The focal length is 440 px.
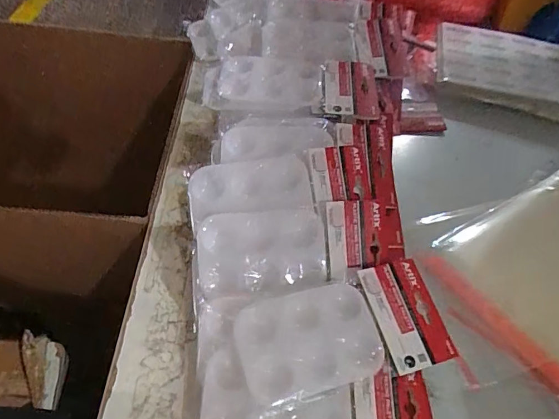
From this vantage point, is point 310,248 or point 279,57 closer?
point 310,248

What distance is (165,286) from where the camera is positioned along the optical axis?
45.9cm

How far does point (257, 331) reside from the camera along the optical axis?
380 millimetres

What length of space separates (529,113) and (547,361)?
16.27 inches

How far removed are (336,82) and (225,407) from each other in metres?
0.383

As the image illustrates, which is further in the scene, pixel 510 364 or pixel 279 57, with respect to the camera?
pixel 279 57

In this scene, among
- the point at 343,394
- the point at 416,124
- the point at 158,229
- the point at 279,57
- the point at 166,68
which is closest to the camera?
the point at 343,394

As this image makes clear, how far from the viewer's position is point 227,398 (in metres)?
0.361

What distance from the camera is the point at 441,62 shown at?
77.6cm

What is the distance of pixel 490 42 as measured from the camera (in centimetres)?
77.0

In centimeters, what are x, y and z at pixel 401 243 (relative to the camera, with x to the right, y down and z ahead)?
(13.1, 3.6, 47.1)

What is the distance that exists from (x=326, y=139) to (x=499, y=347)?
27.8cm

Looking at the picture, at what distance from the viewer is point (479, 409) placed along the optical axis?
0.403m

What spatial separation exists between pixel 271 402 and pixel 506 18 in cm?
99.7

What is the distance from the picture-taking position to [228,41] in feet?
2.084

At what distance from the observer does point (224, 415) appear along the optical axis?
35.5cm

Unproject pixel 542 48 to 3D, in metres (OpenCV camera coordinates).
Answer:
(0.456, -0.279, 0.769)

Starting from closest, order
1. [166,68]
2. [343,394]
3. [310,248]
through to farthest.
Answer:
[343,394] → [310,248] → [166,68]

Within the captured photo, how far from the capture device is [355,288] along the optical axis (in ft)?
1.346

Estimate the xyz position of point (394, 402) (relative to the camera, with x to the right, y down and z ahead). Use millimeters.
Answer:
(98, 165, 373)

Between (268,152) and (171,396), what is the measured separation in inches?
10.20

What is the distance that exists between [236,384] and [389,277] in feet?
0.568

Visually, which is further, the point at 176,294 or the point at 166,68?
the point at 166,68
